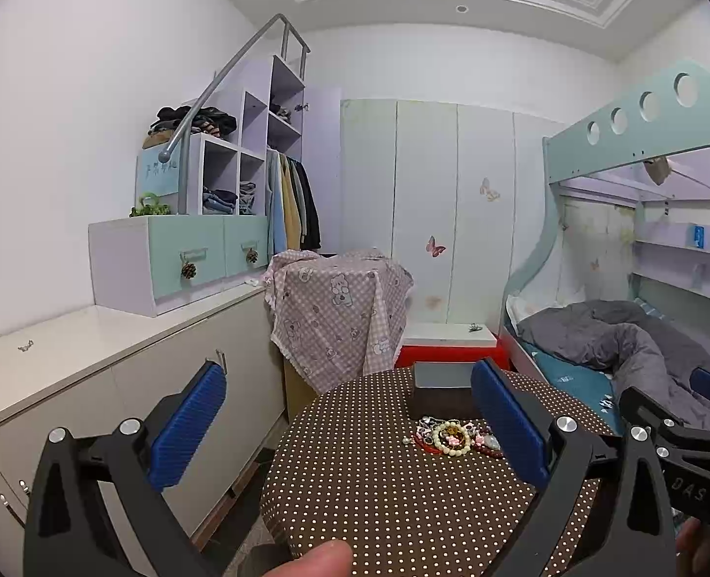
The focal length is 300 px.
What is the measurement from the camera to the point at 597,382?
932mm

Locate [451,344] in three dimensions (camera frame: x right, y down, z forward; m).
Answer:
(0.544, 0.316, 1.631)

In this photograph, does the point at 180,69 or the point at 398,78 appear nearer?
the point at 180,69

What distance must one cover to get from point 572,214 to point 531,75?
3.378 feet

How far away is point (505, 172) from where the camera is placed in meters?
1.652

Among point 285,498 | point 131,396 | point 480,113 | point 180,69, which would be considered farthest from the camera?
point 480,113

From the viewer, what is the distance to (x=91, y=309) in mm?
742

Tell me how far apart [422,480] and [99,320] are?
91.2 cm

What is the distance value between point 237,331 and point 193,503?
0.638 metres

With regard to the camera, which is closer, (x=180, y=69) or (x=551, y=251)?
(x=180, y=69)

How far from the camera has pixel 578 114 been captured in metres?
1.450

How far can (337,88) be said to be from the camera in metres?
1.634

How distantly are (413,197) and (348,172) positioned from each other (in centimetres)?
44.0

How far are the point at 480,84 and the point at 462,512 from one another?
2.181 m

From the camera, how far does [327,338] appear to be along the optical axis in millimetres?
1263

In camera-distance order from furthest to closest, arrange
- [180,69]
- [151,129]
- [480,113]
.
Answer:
[480,113]
[180,69]
[151,129]

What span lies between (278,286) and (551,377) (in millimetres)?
1238

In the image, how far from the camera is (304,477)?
0.334 meters

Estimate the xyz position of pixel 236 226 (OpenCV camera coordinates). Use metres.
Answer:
(-0.468, -0.245, 1.121)

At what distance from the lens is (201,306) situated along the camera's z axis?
0.872 m

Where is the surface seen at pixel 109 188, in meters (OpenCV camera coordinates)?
(-0.921, -0.367, 0.808)

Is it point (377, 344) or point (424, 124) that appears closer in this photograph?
point (377, 344)

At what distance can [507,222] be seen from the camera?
1.718 m
